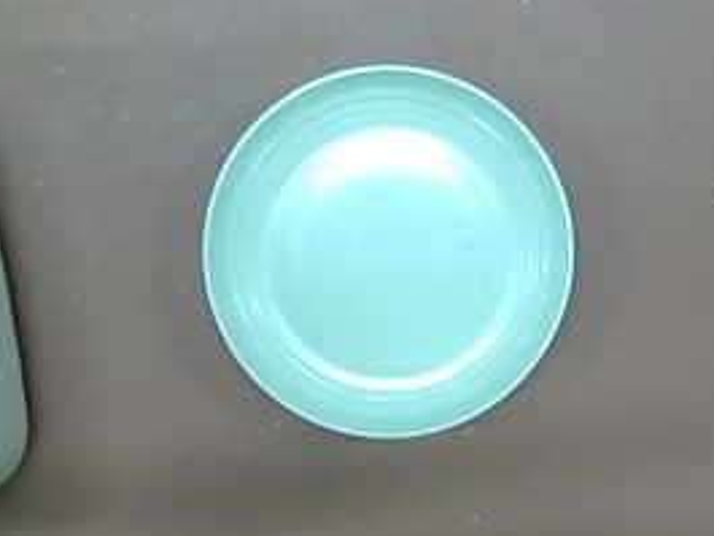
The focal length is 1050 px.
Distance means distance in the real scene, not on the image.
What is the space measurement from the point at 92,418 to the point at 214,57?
21.3 cm

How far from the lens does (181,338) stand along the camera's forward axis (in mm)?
594

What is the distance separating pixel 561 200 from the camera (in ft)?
1.822

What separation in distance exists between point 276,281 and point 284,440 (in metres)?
0.092

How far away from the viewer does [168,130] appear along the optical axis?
58.8 centimetres

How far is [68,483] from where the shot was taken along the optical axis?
60.1 centimetres

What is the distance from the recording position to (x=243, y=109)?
1.922ft

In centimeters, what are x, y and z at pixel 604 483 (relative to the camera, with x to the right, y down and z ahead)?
(14.4, 12.5, 59.3)

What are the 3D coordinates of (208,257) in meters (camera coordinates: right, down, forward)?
(-0.079, -0.005, 0.567)

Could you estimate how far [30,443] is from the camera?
0.600 meters

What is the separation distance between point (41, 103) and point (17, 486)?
0.712ft

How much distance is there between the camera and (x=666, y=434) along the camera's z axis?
0.590 meters

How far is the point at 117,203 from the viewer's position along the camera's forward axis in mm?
591

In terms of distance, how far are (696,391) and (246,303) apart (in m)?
0.260

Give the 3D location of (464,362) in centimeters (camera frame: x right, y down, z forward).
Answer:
(6.0, 5.3, 58.0)

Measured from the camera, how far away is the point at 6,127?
59.0cm

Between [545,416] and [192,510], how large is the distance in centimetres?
21.2

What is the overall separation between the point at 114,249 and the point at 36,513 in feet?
0.530
